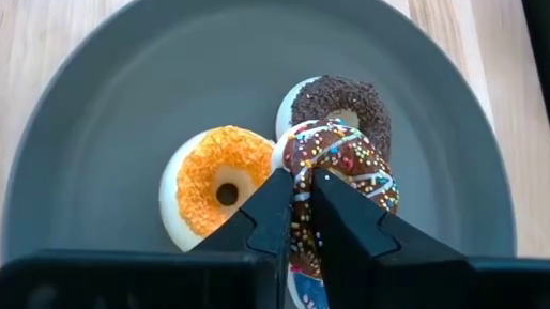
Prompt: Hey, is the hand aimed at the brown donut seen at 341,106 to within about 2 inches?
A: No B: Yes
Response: B

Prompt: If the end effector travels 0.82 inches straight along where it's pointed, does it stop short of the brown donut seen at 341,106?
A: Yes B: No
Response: A

